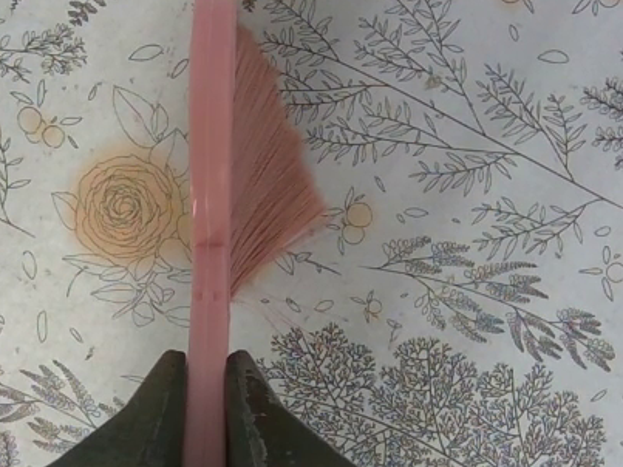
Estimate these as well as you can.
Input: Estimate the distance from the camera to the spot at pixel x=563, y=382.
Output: 28.6 centimeters.
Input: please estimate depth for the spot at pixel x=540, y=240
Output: 27.7 centimeters.
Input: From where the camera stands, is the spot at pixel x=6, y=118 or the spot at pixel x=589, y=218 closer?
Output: The spot at pixel x=6, y=118.
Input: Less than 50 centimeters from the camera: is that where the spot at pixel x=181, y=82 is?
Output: Yes.
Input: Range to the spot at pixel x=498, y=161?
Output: 27.1 centimeters.
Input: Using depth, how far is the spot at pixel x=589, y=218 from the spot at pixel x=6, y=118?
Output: 22.6 centimeters.
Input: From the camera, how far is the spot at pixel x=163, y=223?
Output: 25.1 centimeters.
